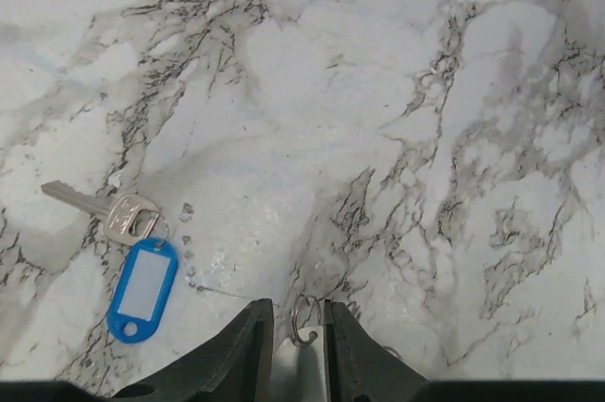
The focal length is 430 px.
If I poke the blue tag seen at column 137, row 304 on its right side, will it slide toward the centre of the photo?
no
Which side of the image centre is crowded by the blue tag seen at column 137, row 304, left or right?
left
Would nudging the camera rightward bring the small key seen at column 121, row 214 closer to the middle of the view?
no
